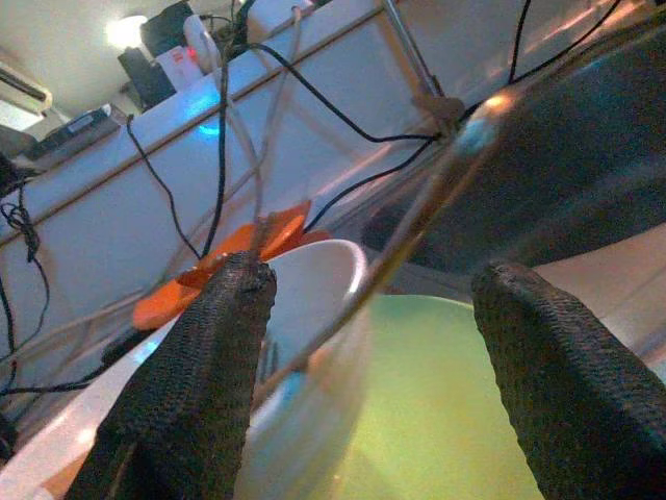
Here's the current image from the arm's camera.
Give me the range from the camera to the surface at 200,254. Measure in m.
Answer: 0.527 meters
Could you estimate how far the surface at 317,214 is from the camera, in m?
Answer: 0.574 meters
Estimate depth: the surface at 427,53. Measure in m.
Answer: 0.598 meters
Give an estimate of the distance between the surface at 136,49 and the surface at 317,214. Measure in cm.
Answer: 31.9 centimeters
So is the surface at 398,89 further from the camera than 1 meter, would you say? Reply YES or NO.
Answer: NO
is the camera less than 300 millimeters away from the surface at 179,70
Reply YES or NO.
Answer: NO
